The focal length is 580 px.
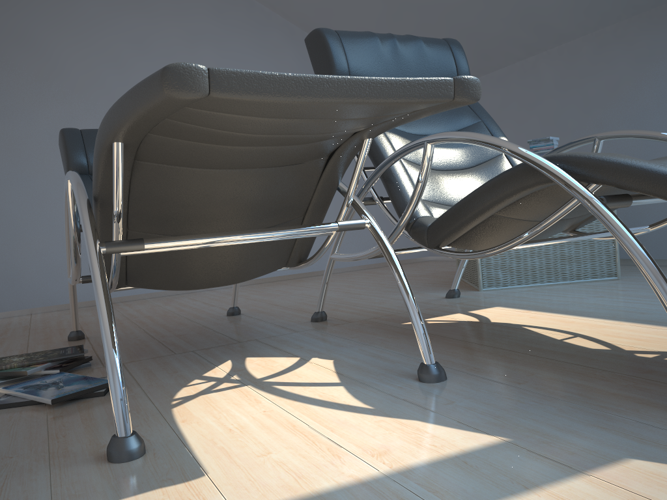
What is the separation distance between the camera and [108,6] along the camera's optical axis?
13.8 ft

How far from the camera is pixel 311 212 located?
6.08 ft

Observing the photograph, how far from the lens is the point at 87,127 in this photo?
414cm

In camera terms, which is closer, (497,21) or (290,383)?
(290,383)

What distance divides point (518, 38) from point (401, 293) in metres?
3.13

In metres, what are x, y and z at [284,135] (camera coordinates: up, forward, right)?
(0.24, 1.22, -0.10)

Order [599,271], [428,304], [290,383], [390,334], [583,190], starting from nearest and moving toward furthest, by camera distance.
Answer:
[583,190] < [290,383] < [390,334] < [428,304] < [599,271]

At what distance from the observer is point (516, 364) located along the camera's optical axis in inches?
61.9

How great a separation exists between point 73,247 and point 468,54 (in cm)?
344

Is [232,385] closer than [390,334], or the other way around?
[232,385]

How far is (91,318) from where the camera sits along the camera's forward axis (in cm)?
343

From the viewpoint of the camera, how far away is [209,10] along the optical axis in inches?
179

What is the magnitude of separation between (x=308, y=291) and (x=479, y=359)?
2251 millimetres

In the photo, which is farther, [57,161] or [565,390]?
[57,161]

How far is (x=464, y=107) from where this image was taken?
2528 millimetres

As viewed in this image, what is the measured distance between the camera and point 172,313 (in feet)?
10.9

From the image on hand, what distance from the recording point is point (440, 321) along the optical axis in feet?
7.57

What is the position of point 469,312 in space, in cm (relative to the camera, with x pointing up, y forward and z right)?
(-27, 247, 58)

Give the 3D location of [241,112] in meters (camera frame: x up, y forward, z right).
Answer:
(0.24, 1.02, -0.16)

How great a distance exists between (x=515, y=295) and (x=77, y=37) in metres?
3.47

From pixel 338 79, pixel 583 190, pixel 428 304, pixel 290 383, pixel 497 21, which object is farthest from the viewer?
pixel 497 21

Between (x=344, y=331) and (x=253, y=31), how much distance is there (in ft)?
10.8

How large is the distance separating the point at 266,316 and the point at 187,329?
401 mm
